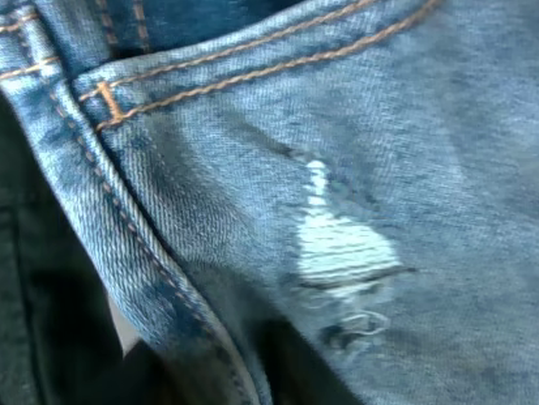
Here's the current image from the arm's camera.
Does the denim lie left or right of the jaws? right
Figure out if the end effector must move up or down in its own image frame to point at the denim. up
